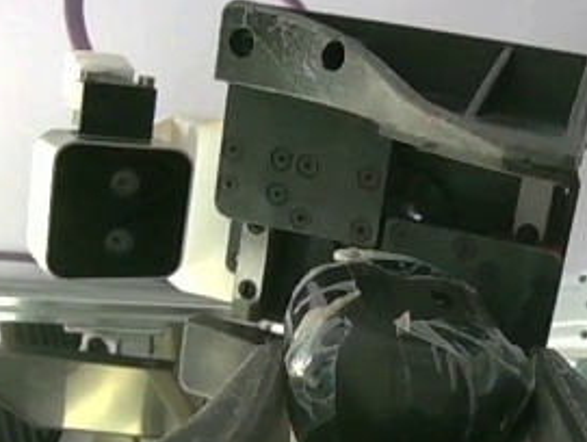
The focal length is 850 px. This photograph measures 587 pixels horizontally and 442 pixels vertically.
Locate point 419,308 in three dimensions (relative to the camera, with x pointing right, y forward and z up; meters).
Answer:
(0.021, 0.137, -0.014)

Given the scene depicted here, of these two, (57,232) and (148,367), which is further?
(148,367)

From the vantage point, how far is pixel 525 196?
23.0cm

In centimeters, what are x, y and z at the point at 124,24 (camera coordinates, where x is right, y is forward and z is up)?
(-13.8, 73.9, 16.3)

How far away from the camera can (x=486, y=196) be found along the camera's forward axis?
238mm

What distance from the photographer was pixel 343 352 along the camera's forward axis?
0.13 meters

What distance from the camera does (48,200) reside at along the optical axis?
9.89 inches

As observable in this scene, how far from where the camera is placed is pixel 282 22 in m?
0.22

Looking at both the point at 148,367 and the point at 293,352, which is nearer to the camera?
the point at 293,352

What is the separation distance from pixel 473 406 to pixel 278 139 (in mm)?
133

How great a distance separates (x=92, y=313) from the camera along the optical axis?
2.731ft

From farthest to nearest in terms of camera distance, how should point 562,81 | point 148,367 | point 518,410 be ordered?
point 148,367 → point 562,81 → point 518,410

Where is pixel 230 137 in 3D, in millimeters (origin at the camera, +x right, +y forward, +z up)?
(-17, 248, 24)

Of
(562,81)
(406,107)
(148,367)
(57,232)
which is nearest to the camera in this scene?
(406,107)

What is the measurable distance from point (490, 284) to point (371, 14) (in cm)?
52.6

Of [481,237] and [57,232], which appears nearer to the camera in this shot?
[481,237]

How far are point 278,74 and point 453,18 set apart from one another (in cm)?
52.2

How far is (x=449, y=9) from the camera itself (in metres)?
0.71

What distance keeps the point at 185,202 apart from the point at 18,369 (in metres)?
0.64

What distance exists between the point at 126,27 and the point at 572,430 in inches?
27.17

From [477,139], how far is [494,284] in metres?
0.08

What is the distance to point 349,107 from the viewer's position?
0.20 meters

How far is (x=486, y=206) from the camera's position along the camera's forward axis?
0.24m
